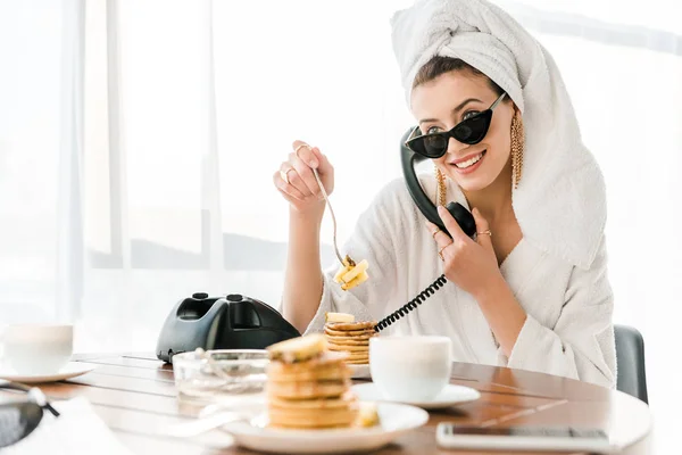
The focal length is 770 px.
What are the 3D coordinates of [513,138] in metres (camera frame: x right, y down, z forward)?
(0.42, -0.22, 1.88)

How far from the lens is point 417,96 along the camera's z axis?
6.02 ft

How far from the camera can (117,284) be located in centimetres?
253

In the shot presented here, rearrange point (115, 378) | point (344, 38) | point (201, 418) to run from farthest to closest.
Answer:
1. point (344, 38)
2. point (115, 378)
3. point (201, 418)

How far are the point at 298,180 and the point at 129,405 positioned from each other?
32.3 inches

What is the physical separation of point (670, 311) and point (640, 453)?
11.0 feet

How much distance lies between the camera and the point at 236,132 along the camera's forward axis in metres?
2.75

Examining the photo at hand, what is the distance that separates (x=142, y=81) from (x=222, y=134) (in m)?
0.33

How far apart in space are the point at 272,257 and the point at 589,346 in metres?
1.42

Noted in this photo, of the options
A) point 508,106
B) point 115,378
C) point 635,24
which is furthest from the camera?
point 635,24

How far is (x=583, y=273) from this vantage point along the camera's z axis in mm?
1853

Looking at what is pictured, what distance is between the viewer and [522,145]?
6.22 ft

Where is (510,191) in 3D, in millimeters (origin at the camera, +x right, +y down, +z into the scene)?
(442, -93, 1999)

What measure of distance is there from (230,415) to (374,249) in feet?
4.18

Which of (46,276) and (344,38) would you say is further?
(344,38)

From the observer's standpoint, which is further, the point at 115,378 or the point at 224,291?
the point at 224,291

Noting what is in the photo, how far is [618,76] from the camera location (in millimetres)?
3703

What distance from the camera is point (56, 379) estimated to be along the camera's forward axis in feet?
3.57

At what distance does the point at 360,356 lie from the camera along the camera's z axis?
3.75 ft

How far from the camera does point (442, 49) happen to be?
1.81 meters

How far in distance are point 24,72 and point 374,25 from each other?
134 centimetres

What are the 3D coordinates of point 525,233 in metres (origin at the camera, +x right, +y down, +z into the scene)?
(0.45, 0.02, 1.89)
